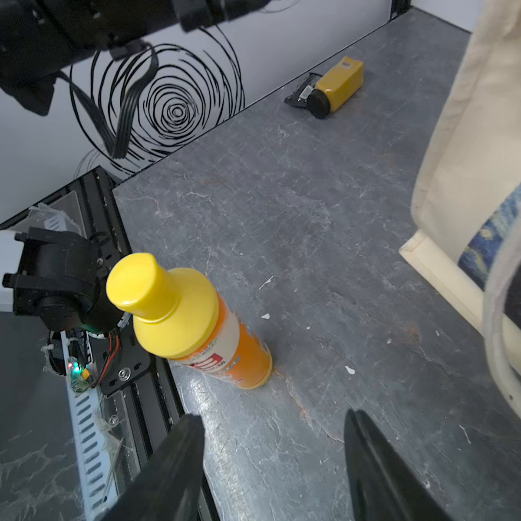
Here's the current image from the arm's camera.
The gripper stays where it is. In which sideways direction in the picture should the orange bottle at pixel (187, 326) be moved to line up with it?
right

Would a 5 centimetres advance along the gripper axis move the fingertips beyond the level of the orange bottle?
No

